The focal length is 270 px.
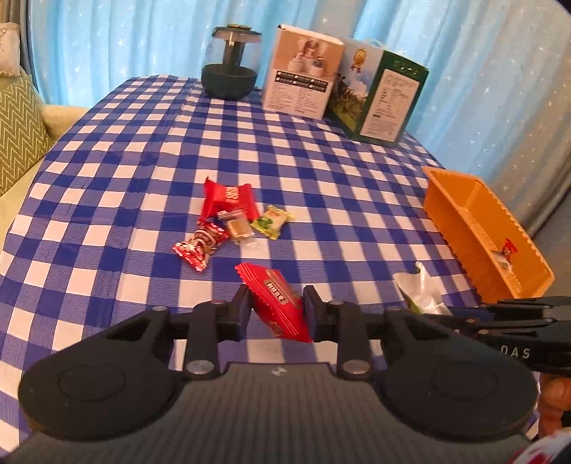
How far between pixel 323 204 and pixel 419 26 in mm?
675

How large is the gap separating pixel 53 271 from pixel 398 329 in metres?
0.27

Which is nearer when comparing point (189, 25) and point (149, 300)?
point (149, 300)

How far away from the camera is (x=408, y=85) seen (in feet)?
1.39

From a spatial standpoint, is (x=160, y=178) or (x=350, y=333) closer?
(x=350, y=333)

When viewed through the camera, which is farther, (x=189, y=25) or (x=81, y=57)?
(x=81, y=57)

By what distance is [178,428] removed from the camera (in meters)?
0.04

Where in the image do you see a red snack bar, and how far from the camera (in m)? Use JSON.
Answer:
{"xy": [275, 299], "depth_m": 0.135}

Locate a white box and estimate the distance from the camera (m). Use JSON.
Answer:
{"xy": [303, 89], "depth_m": 0.493}

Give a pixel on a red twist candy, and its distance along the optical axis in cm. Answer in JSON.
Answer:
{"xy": [200, 244], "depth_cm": 23.2}

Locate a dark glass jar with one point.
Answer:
(230, 68)

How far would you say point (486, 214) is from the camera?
403 millimetres

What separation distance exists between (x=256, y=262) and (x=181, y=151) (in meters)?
0.20

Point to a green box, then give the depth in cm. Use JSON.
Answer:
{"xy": [381, 103], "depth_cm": 45.1}

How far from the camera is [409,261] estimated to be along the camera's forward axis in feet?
0.99

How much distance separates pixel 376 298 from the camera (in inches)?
9.90

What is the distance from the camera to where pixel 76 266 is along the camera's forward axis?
192 millimetres

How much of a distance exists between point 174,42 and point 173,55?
0.160 ft

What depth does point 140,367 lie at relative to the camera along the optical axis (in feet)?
0.18

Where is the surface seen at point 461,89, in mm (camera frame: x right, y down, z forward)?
(610, -456, 647)

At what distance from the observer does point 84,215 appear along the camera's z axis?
23.1 centimetres

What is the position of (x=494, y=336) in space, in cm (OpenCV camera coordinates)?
(12.3, 6.3, 10.4)

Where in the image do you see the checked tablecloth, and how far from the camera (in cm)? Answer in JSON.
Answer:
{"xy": [142, 178], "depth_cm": 29.0}
